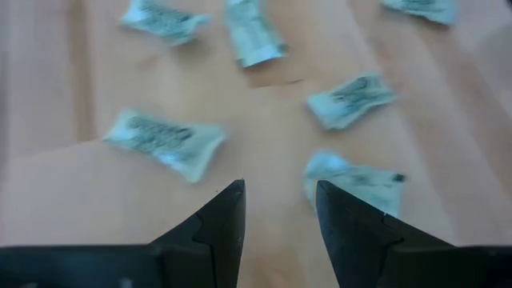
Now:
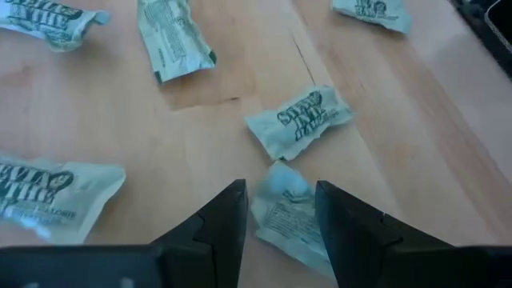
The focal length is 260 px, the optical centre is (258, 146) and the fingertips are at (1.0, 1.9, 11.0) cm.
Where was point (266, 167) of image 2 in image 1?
[320, 135]
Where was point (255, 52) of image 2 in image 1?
[314, 43]
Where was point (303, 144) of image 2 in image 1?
[350, 118]
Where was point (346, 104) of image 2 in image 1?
[387, 88]
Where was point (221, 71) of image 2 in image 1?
[287, 59]
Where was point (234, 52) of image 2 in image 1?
[297, 44]
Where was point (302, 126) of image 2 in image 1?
[350, 104]
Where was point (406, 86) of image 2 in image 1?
[445, 73]
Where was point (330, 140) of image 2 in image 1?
[372, 116]
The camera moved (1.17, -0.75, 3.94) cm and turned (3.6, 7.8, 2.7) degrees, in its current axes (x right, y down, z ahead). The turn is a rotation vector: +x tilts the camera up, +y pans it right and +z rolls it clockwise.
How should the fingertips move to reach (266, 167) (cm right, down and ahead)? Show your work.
In image 1: (320, 135)
Lens distortion: small
With the camera's turn undone = (320, 135) rotated by (-3.6, -7.8, -2.7) degrees = (283, 149)
Parallax in y = 149 - 167 = -18 px
Pixels from centre = 149 - 146 = 3 px
Depth = (focal length * move down - pixels from centre * move ahead) / parallax = (260 * (-0.75) - 3 * 3.94) / (-18) = (-195 - 11.82) / (-18) = -206.82 / (-18) = 11.5 cm
Right of the camera = (x - centre x) * depth / focal length = (266 - 258) * 11.5 / 260 = 0.4 cm
Down from the camera = (y - centre y) * depth / focal length = (167 - 146) * 11.5 / 260 = 0.9 cm
From the fingertips = (right, down, depth) - fingertips = (0.4, 0.9, 11.5) - (1.0, 1.9, 11.0) = (-0.6, -1.0, 0.5) cm
Between the fingers? maybe
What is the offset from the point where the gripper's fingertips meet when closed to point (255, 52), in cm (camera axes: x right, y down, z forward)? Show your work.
In image 1: (314, 43)
Lens distortion: small
With the camera's turn undone = (314, 43) rotated by (-3.6, -7.8, -2.7) degrees = (273, 62)
Parallax in x = 273 - 255 = 18 px
Pixels from centre = 273 - 258 = 15 px
Depth = (focal length * move right - pixels from centre * move ahead) / parallax = (260 * 1.17 - 15 * 3.94) / 18 = (304.2 - 59.1) / 18 = 245.1 / 18 = 13.6 cm
Right of the camera = (x - centre x) * depth / focal length = (255 - 258) * 13.6 / 260 = -0.2 cm
Down from the camera = (y - centre y) * depth / focal length = (52 - 146) * 13.6 / 260 = -4.9 cm
From the fingertips = (right, down, depth) - fingertips = (-0.2, -4.9, 13.6) - (1.0, 1.9, 11.0) = (-1.2, -6.8, 2.6) cm
Between the fingers? no
